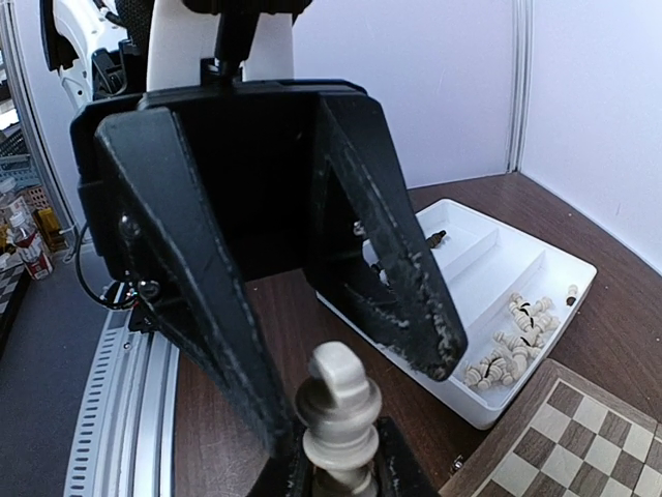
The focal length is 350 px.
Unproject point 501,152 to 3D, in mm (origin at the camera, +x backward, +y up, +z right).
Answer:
(-757, 221, 394)

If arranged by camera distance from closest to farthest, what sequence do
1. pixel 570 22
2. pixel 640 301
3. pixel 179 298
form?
pixel 179 298 < pixel 640 301 < pixel 570 22

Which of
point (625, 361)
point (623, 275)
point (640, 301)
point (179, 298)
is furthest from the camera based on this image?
point (623, 275)

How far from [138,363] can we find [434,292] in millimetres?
412

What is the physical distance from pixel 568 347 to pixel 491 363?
0.111 meters

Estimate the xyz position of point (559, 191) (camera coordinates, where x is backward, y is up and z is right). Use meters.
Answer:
(-0.641, 0.116, 0.476)

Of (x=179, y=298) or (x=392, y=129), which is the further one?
(x=392, y=129)

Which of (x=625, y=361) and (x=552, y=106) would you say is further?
(x=552, y=106)

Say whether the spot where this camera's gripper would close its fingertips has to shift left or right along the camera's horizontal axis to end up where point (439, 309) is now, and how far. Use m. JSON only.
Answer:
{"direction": "right", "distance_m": 0.019}

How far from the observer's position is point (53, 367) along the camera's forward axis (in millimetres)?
348

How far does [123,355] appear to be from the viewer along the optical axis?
0.370m

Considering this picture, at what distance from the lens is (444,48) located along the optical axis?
0.600 metres

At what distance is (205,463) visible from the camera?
0.865ft

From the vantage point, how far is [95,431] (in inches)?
10.99

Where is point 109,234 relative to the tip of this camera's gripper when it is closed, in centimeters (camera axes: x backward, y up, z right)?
(-0.8, 5.8, -7.7)

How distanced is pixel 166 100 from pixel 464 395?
29.5 cm

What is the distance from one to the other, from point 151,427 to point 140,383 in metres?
0.063

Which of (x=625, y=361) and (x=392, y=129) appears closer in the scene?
(x=625, y=361)

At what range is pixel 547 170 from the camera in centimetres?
66.2

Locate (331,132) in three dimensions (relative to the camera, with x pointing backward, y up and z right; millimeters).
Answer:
(-90, 30, -1)

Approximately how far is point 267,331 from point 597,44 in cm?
72.2

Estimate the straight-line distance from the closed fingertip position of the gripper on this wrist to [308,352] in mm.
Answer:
289

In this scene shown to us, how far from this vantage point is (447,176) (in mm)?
750

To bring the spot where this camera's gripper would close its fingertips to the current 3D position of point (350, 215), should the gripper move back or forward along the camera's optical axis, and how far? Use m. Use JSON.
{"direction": "forward", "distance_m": 0.020}

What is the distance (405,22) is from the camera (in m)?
0.559

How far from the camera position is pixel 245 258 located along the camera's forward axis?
0.119 meters

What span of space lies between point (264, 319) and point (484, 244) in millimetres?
319
